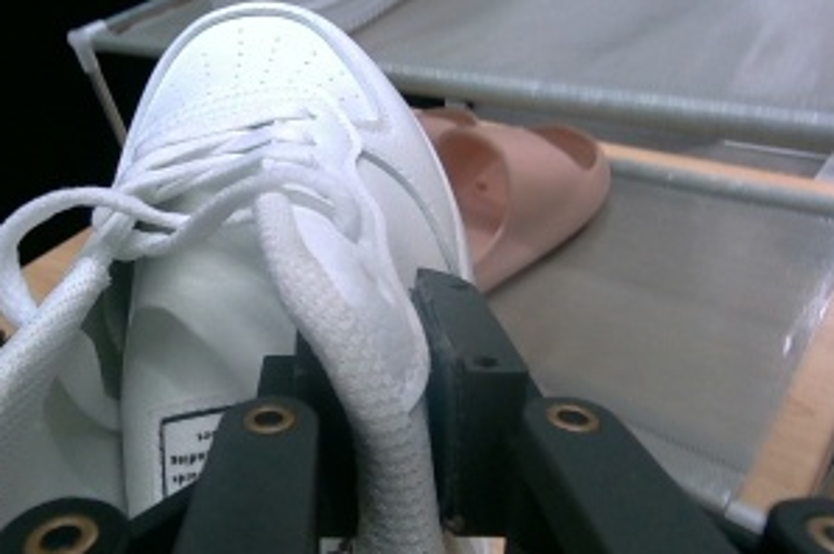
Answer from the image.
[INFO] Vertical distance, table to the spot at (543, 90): 18 cm
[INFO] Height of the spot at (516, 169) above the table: 7 cm
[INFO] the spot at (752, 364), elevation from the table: 0 cm
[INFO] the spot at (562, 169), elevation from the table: 4 cm
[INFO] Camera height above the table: 29 cm
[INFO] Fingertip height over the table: 21 cm
